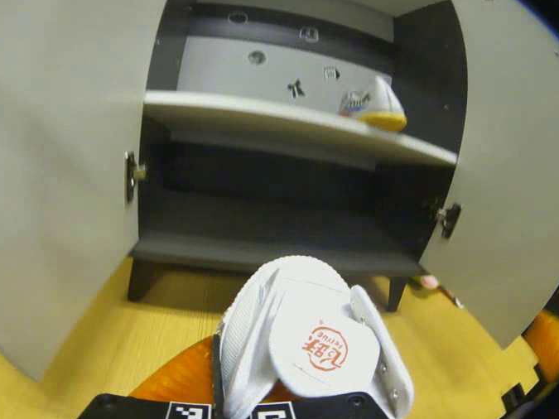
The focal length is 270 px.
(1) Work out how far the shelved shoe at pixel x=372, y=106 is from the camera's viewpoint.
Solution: 30.3 centimeters
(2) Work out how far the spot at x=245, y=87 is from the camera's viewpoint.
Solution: 48.8 centimeters
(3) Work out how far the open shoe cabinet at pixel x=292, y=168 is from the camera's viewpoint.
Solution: 57.7 centimeters
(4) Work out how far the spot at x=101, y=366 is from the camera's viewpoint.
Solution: 21.9 centimeters
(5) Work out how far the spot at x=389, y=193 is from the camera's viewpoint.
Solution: 54.3 centimeters
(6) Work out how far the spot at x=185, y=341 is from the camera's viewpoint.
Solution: 30.8 centimeters
